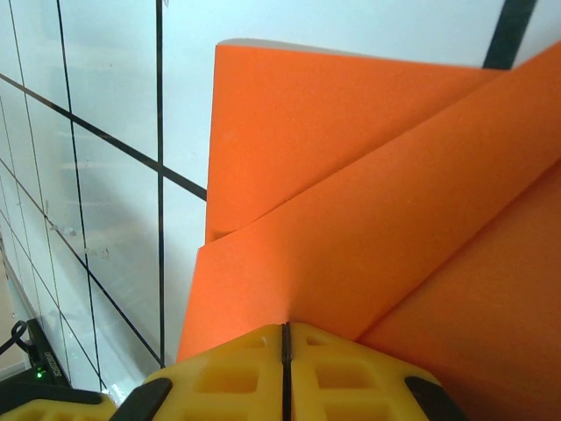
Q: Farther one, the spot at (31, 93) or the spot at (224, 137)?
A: the spot at (31, 93)
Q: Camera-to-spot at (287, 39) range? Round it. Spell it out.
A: three inches
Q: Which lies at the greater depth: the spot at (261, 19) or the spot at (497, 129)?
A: the spot at (261, 19)
